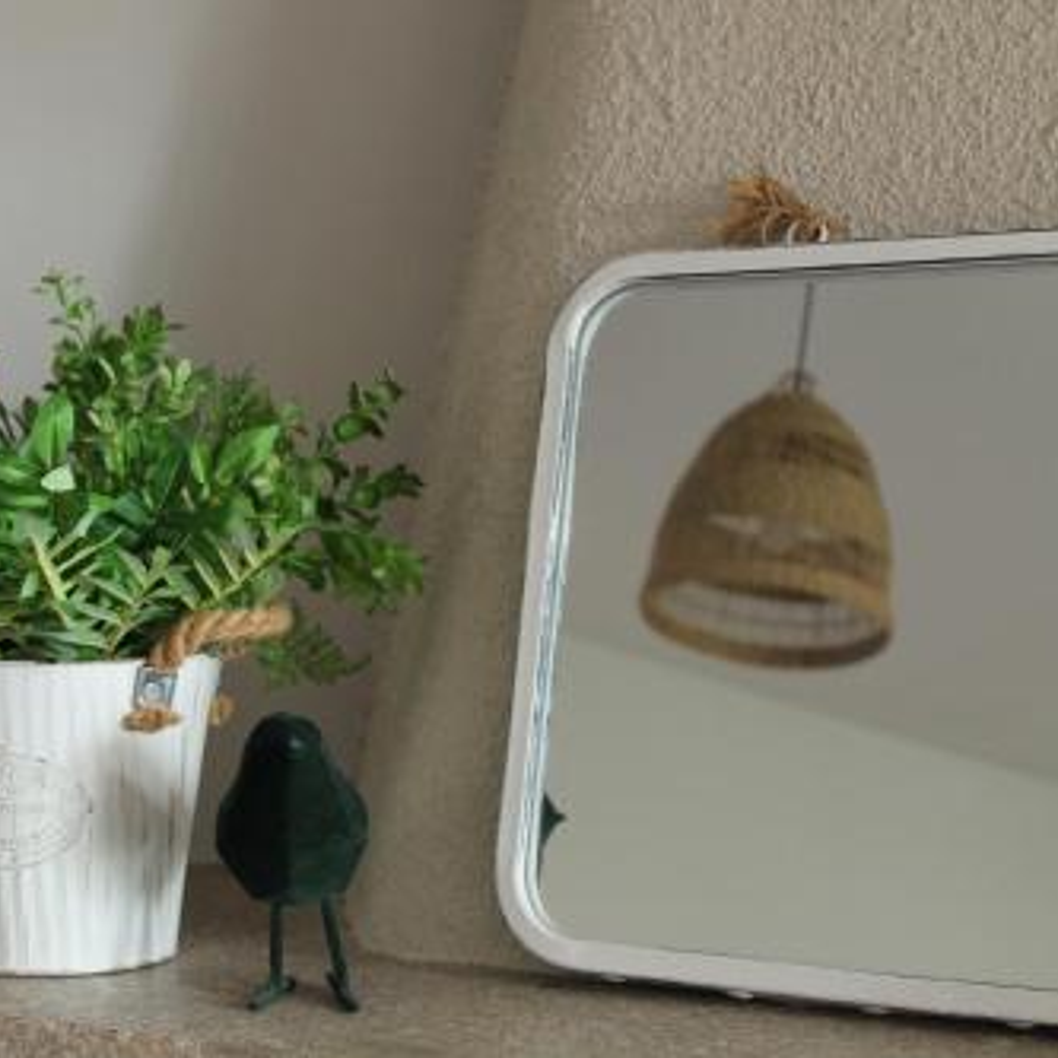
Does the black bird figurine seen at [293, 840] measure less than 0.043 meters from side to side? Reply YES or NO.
NO

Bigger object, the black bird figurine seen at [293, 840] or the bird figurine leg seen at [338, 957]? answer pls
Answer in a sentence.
Comparing the black bird figurine seen at [293, 840] with the bird figurine leg seen at [338, 957] by longest dimension, the larger is the black bird figurine.

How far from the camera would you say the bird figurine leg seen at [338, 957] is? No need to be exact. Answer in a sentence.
The camera sees the bird figurine leg seen at [338, 957] at a depth of 1.2 meters.

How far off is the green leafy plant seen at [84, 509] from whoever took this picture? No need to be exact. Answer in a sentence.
The image puts the green leafy plant seen at [84, 509] at a depth of 1.2 meters.

